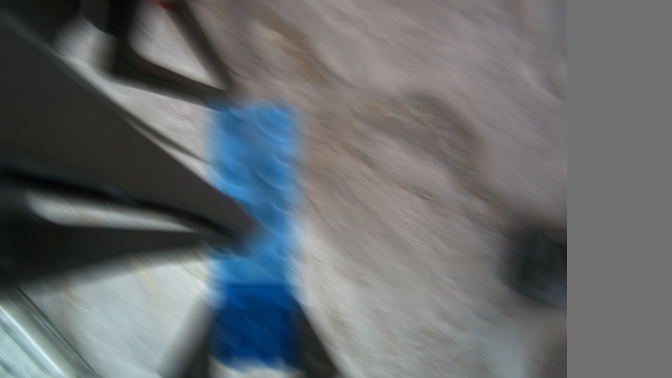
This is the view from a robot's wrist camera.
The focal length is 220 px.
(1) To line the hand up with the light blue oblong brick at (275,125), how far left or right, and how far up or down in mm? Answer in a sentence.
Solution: Go 7mm to the right and 71mm up.
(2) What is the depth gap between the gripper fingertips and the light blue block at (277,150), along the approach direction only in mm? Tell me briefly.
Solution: Roughly 21mm.
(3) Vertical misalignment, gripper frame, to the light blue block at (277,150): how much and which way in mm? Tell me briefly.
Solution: A correction of 63mm up.
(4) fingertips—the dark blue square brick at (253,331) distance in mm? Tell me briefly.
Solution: 11mm in a straight line.
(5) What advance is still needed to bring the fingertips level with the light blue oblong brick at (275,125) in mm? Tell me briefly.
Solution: Approximately 26mm.
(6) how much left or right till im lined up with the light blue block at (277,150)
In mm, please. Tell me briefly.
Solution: For the light blue block at (277,150): 7mm to the right.
